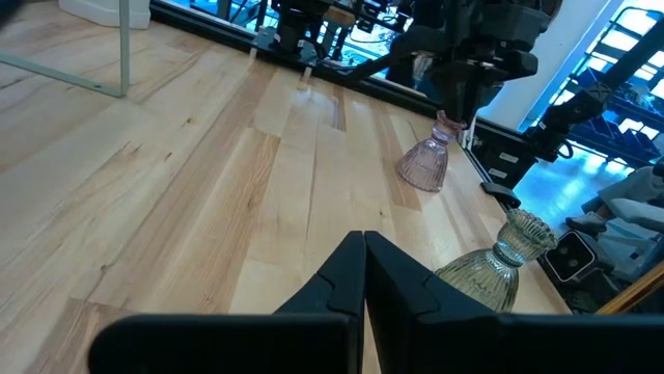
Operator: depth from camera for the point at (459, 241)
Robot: Around 0.374 meters
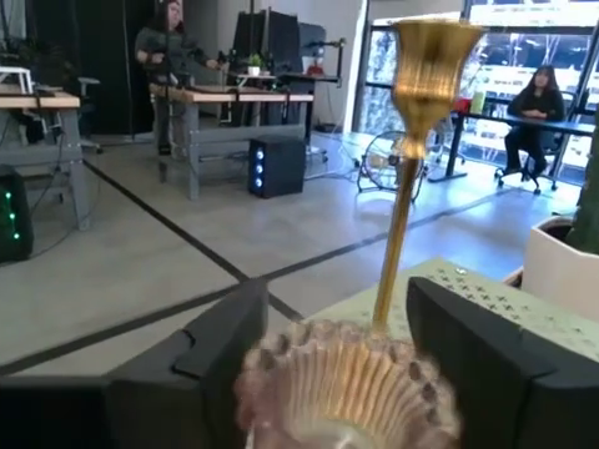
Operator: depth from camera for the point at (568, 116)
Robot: Around 4.089 meters
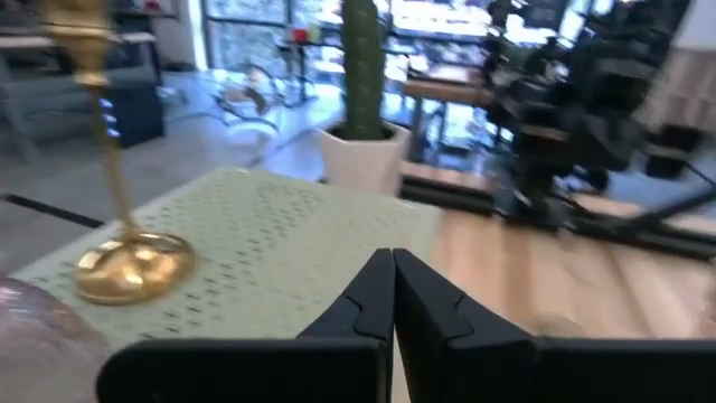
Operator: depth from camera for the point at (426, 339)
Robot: Around 0.069 meters
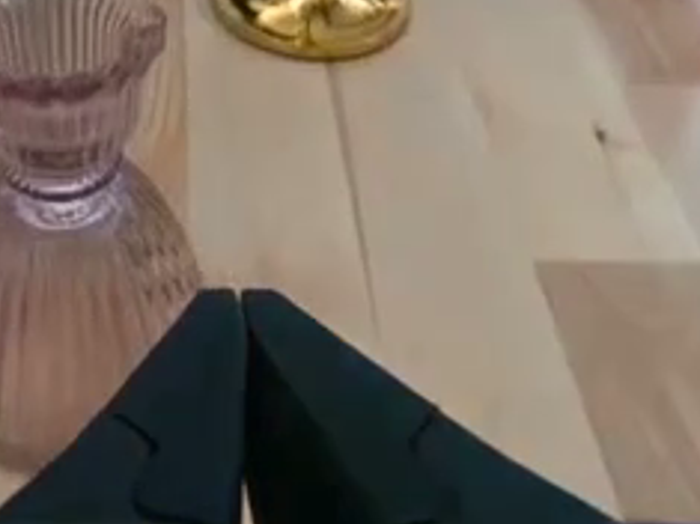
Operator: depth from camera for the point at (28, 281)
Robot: Around 0.190 meters
